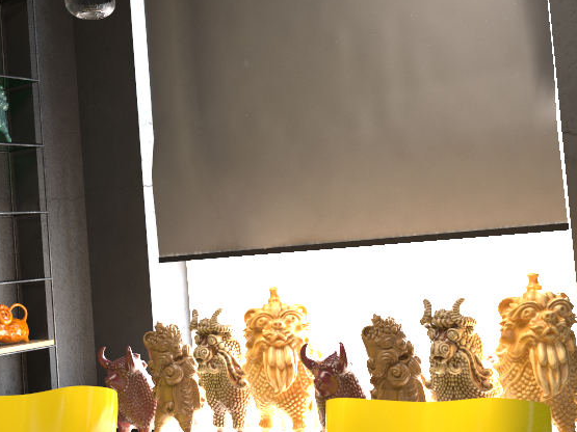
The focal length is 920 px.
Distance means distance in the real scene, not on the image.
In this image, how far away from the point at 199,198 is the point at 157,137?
1.41ft

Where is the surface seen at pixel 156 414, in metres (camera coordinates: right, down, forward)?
(-0.55, 0.83, 3.96)

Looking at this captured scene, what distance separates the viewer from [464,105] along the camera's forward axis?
3763 mm

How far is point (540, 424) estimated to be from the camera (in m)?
2.38

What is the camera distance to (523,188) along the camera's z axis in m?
3.62

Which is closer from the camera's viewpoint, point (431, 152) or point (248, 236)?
point (431, 152)

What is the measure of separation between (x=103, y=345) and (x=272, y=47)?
1875 mm

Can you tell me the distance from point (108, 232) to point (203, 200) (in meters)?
0.68

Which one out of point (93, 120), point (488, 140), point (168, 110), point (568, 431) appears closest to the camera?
point (568, 431)

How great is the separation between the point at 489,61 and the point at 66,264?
2514 mm

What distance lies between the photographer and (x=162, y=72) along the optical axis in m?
4.76

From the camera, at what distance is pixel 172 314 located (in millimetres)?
4940

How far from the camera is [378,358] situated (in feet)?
10.7

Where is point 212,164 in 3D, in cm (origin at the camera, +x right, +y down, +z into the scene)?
(-37, -25, 457)

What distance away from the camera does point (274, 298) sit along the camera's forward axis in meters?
3.59

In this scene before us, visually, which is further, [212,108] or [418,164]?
[212,108]

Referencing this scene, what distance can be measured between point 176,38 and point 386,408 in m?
2.70

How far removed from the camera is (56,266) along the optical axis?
16.1 ft

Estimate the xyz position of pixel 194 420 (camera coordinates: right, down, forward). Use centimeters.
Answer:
(-42, 92, 426)

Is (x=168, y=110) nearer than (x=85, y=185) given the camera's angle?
Yes

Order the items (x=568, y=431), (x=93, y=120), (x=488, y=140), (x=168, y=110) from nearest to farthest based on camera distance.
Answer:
(x=568, y=431), (x=488, y=140), (x=168, y=110), (x=93, y=120)

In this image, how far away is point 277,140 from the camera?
4321 millimetres

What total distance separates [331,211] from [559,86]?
1267mm
